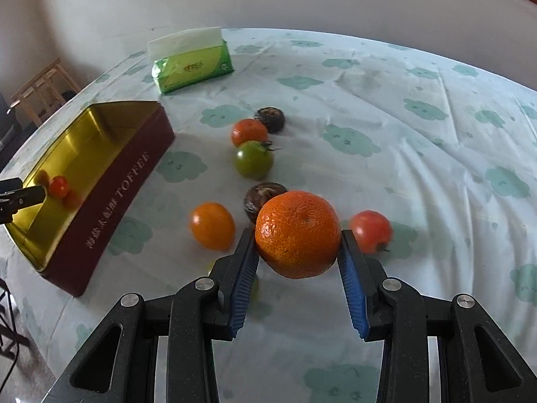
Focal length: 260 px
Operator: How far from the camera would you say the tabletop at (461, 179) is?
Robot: I'd estimate 22.7 cm.
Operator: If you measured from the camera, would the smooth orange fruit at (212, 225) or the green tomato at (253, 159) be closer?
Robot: The smooth orange fruit is in front.
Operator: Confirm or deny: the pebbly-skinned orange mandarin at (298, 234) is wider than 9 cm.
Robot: No
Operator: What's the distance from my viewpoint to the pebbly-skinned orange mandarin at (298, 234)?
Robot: 10.0 cm.
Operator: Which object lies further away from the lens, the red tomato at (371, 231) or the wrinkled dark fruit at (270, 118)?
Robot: The wrinkled dark fruit is more distant.
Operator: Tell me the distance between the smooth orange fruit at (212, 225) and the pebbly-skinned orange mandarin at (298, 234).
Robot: My estimate is 10.1 cm.
